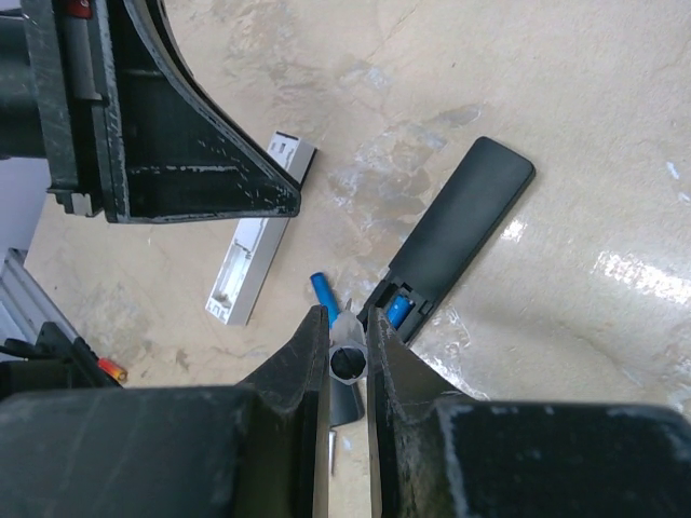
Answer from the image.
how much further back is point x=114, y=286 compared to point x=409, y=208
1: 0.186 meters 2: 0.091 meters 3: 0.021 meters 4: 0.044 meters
1
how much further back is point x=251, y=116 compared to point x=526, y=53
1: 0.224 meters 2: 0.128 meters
2
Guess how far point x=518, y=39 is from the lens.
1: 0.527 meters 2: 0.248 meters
2
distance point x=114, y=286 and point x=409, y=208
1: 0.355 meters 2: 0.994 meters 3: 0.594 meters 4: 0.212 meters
1
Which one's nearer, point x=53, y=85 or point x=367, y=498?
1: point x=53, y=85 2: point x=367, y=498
1
